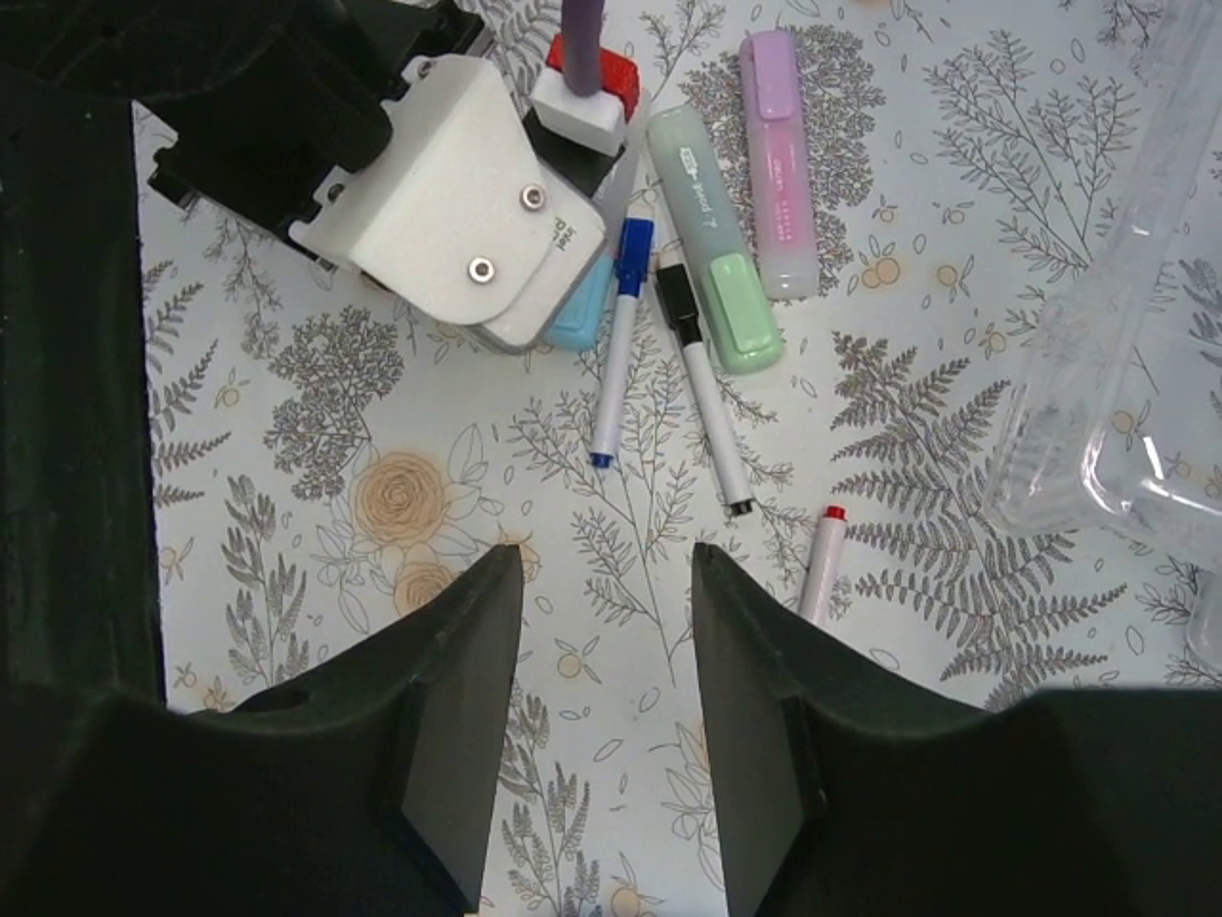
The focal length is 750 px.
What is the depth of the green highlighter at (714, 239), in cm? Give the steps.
True size ≈ 2.3 cm
Edge pixels: (684, 249), (739, 231)
Size in the image = √((739 − 684)² + (249 − 231)²) = 58 px
Distance = focal length × true size ÷ size in the image = 750 × 2.3 ÷ 58 = 29.7 cm
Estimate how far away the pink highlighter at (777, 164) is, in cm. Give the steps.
True size ≈ 2.2 cm
Edge pixels: (751, 167), (806, 162)
Size in the image = √((806 − 751)² + (167 − 162)²) = 55 px
Distance = focal length × true size ÷ size in the image = 750 × 2.2 ÷ 55 = 30.0 cm
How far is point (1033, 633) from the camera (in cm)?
28.1
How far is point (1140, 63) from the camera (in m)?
0.32
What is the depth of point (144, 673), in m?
0.31
